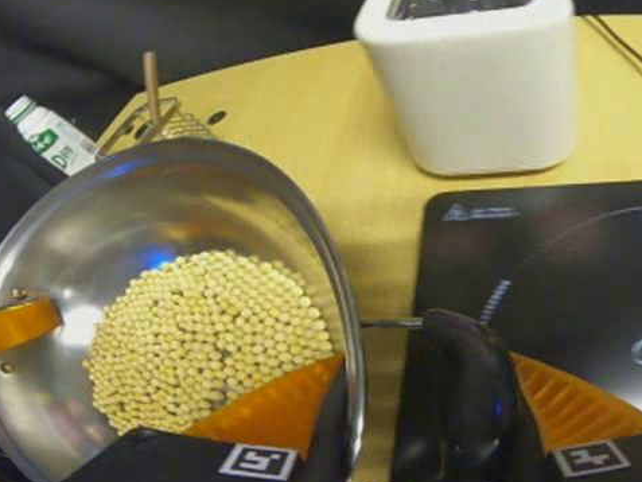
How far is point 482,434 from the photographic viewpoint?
0.09 metres

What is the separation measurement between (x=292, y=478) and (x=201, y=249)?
0.612ft

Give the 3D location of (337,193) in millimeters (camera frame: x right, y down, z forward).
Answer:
(13, -45, 344)

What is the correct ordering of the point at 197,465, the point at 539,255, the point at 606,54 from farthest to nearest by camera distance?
the point at 606,54 → the point at 539,255 → the point at 197,465

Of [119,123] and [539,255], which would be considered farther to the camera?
[119,123]

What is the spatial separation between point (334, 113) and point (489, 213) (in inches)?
10.08

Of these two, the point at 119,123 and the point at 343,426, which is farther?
the point at 119,123

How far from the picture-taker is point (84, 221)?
0.744 ft

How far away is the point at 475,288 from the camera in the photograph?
195 millimetres

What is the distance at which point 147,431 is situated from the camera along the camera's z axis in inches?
3.23

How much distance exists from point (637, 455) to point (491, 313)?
135mm

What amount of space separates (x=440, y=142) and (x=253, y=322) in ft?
0.58

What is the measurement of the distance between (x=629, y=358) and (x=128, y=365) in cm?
26.8

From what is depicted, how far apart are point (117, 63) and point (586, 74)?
873mm

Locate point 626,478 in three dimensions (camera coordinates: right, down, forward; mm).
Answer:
(50, 52, 44)

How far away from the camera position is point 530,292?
177 millimetres

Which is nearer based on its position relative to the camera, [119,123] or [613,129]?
[613,129]

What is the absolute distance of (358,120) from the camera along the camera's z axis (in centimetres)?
39.0

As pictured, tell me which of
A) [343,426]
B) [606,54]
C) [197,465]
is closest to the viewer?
[197,465]

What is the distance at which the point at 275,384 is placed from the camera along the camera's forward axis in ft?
0.41

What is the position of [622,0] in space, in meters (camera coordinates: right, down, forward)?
(0.409, -0.403, 0.357)

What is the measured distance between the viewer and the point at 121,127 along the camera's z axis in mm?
561

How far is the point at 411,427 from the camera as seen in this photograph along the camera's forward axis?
0.17 meters
